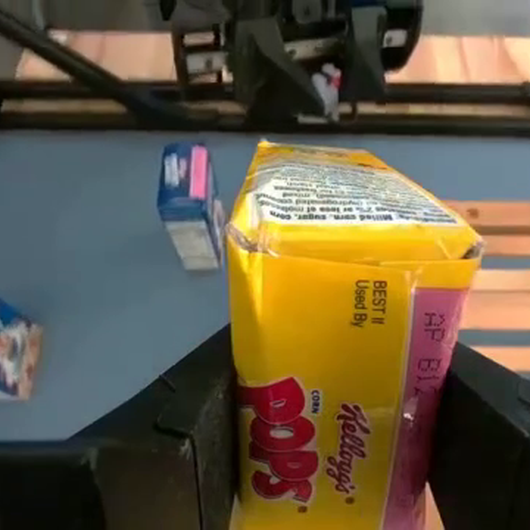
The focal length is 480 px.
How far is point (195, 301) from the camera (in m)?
0.496
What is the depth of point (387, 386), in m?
0.075
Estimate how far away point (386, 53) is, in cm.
37.4
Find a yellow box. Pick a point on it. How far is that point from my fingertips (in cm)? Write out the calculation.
Where the fingertips would meet: pixel (335, 342), depth: about 10.9 cm
Yellow box: pixel (336, 339), depth: about 7.2 cm
Ahead = object depth - fingertip depth = 7.2 - 10.9 = -3.7 cm
Right of the fingertips: about -0.3 cm
Down from the fingertips: about -0.7 cm
Straight-line distance = sqrt(ahead^2 + right^2 + down^2) = sqrt((-3.7)^2 + (-0.3)^2 + (-0.7)^2) = 3.8 cm
